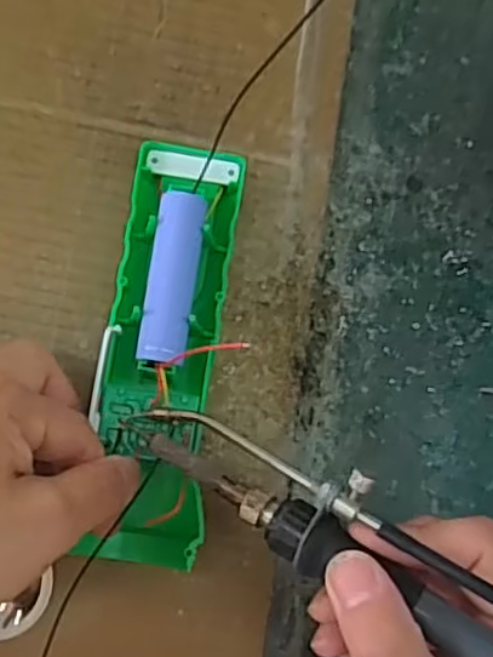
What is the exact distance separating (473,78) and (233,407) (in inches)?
6.92

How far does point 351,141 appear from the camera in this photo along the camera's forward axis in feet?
1.136

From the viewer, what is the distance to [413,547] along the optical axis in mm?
242

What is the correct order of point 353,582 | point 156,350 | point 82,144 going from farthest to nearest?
point 82,144, point 156,350, point 353,582

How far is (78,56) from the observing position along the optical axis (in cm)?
33.0

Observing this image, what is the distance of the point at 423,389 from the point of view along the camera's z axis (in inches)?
13.37

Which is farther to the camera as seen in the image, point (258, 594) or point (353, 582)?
point (258, 594)

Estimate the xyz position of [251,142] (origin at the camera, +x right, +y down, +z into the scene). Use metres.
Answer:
(0.002, -0.075, 0.336)

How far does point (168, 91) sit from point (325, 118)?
65 mm

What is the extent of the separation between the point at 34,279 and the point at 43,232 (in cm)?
1.9

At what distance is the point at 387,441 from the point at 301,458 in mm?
38

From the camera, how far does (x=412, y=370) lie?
0.340 m

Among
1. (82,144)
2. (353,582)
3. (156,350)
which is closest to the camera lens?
(353,582)

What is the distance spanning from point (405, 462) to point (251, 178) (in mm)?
134

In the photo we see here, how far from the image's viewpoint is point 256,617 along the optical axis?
312mm

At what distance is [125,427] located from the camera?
291 millimetres

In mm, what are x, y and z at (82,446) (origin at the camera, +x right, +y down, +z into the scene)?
(-55, 40, 266)

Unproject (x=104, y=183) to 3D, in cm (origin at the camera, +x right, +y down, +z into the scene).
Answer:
(-5.7, -5.7, 32.6)

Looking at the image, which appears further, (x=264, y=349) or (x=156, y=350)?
(x=264, y=349)

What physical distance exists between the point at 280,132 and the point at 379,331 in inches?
3.60

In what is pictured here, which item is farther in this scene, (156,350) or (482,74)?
(482,74)

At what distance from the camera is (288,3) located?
0.342 metres

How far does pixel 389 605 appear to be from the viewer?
0.230m
